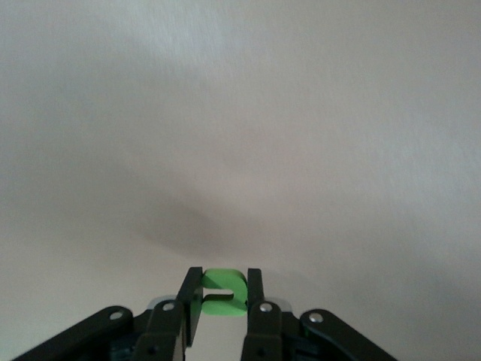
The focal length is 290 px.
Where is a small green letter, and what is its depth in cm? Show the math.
Pixel: (218, 278)
Edge pixels: (224, 268), (224, 315)
Span in the image = 315 - 268 = 47 px
Actual span ≈ 2.3 cm
Distance = focal length × actual span / span in the image = 290 × 2.3 / 47 = 14.2 cm
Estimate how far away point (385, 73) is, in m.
0.172
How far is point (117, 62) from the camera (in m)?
0.188
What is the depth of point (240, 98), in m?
0.184
